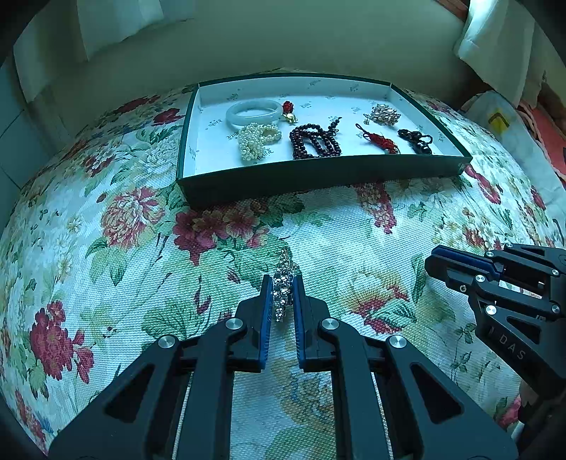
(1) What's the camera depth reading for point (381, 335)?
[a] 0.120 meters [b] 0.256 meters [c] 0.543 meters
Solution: a
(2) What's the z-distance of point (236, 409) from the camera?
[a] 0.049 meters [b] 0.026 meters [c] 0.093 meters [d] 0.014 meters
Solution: c
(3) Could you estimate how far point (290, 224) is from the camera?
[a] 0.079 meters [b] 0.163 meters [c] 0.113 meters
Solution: b
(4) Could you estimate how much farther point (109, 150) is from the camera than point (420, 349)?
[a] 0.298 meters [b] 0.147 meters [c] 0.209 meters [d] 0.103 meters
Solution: d
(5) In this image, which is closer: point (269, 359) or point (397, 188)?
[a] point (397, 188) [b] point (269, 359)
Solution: b
